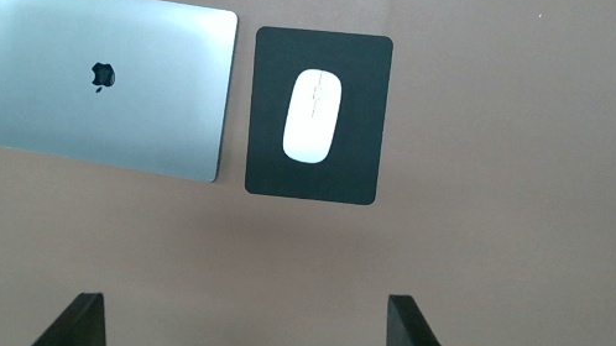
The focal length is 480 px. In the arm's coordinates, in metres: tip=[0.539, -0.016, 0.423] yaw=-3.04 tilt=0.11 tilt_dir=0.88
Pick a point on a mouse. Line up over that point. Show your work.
Mouse: pixel (312, 116)
Going straight down, the gripper lands at: (297, 117)
Error right in the image: about 0.018 m
Error up in the image: about 0.000 m
Image right, in the arm's axes = (cos(yaw), sin(yaw)) = (cos(-3.04), sin(-3.04)) = (-0.995, -0.101)
Image up, in the arm's axes = (-sin(yaw), cos(yaw)) = (0.101, -0.995)
Move = error right * image right + error up * image up = 0.018 * (-0.995, -0.101) + 0.000 * (0.101, -0.995) = (-0.018, -0.002) m
New position = tip + move = (0.539, -0.016) + (-0.018, -0.002) = (0.521, -0.018) m
Distance to move = sqrt((-0.018)^2 + (-0.002)^2) = 0.018 m
Lined up before the move (within 0.02 m)? 0.018 < 0.02, so yes
